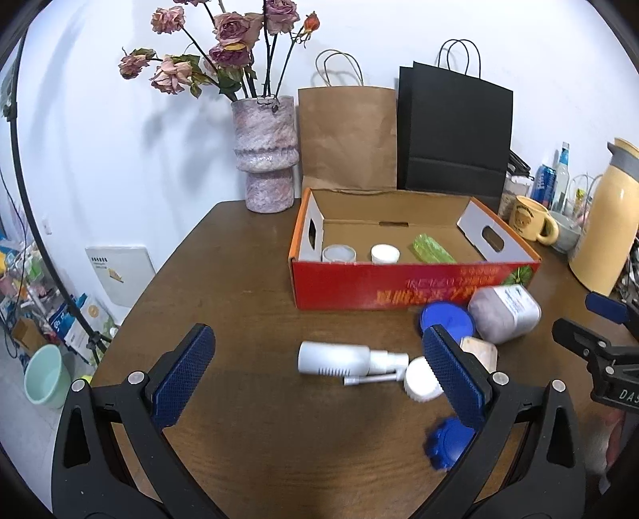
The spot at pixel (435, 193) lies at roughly 414 millimetres from the camera.
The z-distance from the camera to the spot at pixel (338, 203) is 436 millimetres.
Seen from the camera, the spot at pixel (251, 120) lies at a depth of 384 millimetres.
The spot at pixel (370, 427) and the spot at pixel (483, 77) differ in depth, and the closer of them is the spot at pixel (370, 427).
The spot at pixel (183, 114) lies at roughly 476 millimetres from the camera.
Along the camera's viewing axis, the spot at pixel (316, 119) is 453 millimetres out.
